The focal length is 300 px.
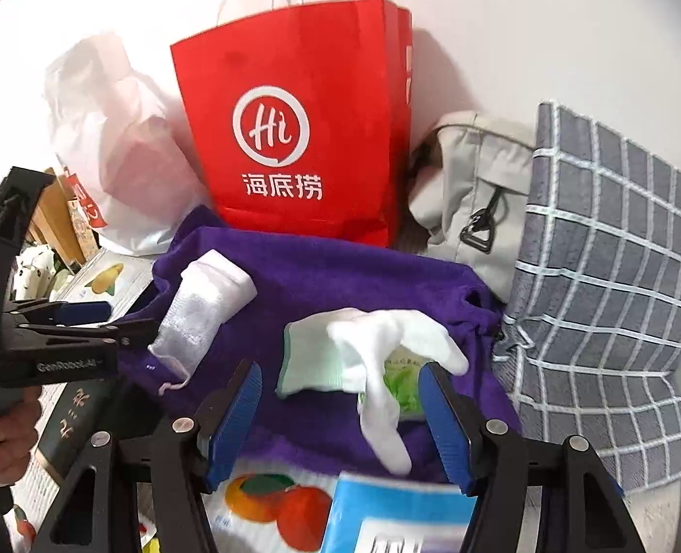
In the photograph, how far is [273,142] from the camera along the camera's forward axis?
269mm

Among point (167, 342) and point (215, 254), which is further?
point (215, 254)

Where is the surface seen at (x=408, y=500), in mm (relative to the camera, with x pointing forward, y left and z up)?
(122, -36, -116)

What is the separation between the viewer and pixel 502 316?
23.1cm

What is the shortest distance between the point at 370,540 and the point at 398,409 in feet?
0.264

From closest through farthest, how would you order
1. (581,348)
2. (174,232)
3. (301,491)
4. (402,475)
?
(402,475) → (301,491) → (581,348) → (174,232)

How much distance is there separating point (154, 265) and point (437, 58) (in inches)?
15.90

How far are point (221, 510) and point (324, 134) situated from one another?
0.323 m

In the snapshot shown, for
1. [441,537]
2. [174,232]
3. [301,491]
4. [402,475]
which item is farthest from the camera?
[174,232]

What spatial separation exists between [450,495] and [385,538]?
4.2 centimetres

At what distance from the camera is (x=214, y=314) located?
0.847 feet

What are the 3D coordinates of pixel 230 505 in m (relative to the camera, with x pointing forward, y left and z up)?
(0.165, 0.082, -0.170)

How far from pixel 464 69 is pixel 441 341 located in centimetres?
29.8

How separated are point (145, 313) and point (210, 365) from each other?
0.092 metres

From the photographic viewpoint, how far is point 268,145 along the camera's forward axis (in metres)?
0.272

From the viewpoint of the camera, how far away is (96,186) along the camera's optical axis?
259 mm

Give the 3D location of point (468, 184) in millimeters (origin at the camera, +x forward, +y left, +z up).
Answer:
(255, -120, 87)

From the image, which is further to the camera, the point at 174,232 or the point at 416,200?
the point at 174,232

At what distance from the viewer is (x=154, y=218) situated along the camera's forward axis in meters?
0.331

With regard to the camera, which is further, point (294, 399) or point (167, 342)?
point (167, 342)

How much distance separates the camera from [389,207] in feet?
0.973

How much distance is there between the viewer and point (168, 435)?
0.061 m

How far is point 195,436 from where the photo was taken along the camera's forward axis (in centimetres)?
6.3
